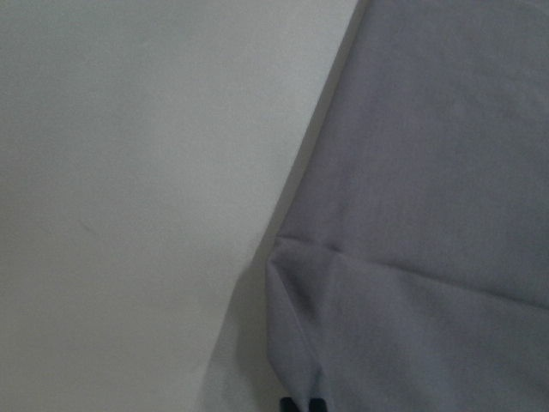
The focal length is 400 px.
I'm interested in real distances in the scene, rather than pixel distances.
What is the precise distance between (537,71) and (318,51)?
12.8cm

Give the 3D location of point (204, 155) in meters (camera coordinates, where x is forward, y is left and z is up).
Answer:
(0.194, 0.034, 0.026)

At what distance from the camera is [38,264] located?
6.97 inches

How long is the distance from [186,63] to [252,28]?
39 mm

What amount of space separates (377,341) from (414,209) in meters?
0.068

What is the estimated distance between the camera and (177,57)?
0.651 ft

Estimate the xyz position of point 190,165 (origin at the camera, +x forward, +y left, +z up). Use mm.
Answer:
(192, 41, 21)

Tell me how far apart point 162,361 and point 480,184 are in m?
0.183

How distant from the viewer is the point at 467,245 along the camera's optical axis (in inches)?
8.09

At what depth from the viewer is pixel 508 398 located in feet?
0.634

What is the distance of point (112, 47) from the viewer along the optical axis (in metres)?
0.194

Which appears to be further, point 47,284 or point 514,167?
point 514,167

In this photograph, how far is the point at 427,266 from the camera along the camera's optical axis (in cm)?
19.9

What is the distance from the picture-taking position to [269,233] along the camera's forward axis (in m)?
0.194

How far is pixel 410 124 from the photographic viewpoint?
211 millimetres

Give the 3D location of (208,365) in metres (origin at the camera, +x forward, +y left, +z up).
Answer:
(0.182, 0.030, -0.071)

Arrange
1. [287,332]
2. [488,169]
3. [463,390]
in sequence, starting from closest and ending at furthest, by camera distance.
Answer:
[287,332]
[463,390]
[488,169]

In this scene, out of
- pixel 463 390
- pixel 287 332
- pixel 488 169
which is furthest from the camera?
pixel 488 169

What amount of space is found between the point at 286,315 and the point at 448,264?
0.293ft

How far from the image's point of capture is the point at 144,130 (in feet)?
0.628

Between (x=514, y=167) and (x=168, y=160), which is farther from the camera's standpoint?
(x=514, y=167)

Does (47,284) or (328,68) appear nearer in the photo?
(47,284)

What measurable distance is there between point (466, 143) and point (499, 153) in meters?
0.020
